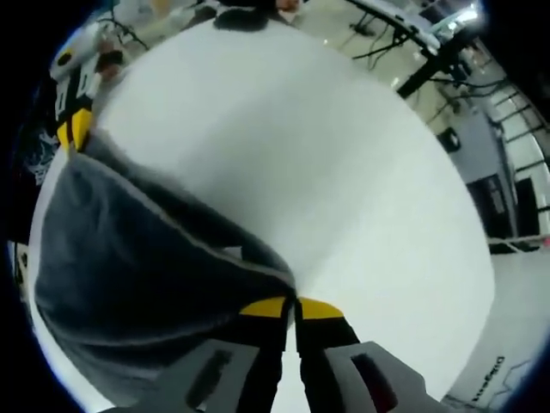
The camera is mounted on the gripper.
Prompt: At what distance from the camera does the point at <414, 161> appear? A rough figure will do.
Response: Looks like 20cm.

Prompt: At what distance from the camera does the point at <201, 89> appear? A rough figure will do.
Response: Looks like 15cm.

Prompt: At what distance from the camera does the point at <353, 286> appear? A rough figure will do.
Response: Looks like 15cm.

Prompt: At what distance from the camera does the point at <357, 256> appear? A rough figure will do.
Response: Looks like 16cm.

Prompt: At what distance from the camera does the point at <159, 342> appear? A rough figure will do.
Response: Looks like 10cm.

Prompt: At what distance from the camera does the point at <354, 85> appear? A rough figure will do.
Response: Looks like 20cm.

